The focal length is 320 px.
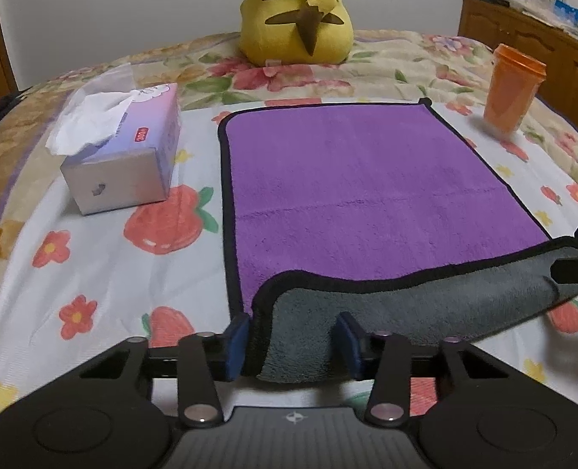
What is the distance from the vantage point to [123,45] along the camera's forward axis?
121.2cm

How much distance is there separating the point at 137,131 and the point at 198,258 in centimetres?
12.3

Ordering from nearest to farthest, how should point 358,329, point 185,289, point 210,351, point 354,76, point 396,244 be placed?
point 210,351 < point 358,329 < point 185,289 < point 396,244 < point 354,76

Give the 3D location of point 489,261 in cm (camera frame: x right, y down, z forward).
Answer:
(15.5, 2.0, 20.9)

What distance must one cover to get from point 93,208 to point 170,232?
0.291 ft

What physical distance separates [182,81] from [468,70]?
74.0 cm

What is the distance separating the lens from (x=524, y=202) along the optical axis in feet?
0.898

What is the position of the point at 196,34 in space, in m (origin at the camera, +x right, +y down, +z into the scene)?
(-0.460, -0.994, 1.287)

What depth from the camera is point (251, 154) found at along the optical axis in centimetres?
30.2

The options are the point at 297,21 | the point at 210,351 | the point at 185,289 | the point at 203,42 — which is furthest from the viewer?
the point at 203,42

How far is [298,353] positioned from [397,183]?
195 mm

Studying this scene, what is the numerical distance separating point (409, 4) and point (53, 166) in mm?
1860

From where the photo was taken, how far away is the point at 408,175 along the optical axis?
28.7 cm

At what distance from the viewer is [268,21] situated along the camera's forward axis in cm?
50.0

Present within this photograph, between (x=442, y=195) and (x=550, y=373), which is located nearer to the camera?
(x=550, y=373)

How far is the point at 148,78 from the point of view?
1.873 ft

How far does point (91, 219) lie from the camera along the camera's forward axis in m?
0.245

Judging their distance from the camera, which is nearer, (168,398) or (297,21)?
(168,398)

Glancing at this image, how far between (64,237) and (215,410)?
0.251m

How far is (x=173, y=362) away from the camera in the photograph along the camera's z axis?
0.088m

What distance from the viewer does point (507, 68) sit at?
302mm

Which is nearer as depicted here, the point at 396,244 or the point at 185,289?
the point at 185,289

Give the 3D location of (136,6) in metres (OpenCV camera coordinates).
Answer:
(-0.734, -1.100, 1.082)
